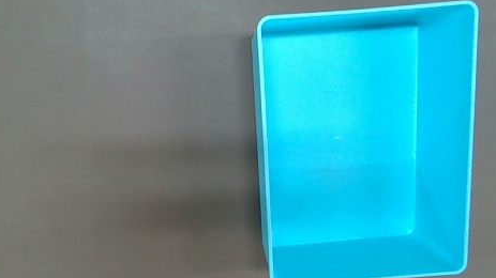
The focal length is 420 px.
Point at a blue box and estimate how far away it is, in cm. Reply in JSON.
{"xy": [365, 91], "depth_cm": 55.6}
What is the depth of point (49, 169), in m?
0.566
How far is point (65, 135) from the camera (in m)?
0.558
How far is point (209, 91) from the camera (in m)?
0.552
